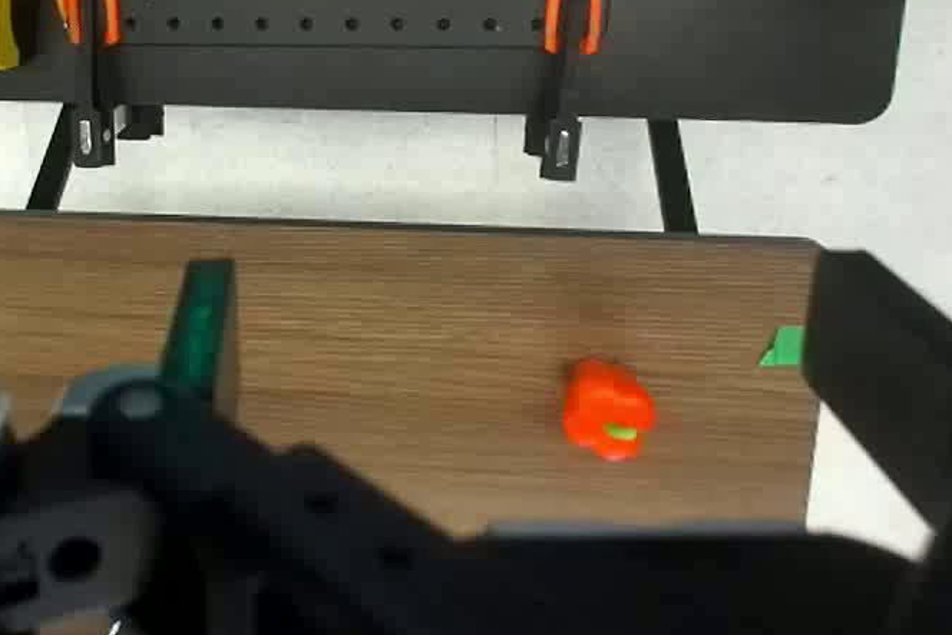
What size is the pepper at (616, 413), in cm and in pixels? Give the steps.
Actual span ~ 5.4 cm
Opposite edges: (563, 387), (649, 430)
Span in pixels = sqrt((649 - 563)**2 + (430 - 387)**2) = 96 px
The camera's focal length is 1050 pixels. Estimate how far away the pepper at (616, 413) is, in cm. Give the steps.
Distance = focal length * actual span / span in pixels = 1050 * 5.4 / 96 = 59.1 cm
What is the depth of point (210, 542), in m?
0.094
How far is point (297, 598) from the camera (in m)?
0.085
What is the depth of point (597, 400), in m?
0.604
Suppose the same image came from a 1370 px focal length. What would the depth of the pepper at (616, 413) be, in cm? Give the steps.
Distance = focal length * actual span / span in pixels = 1370 * 5.4 / 96 = 77.1 cm
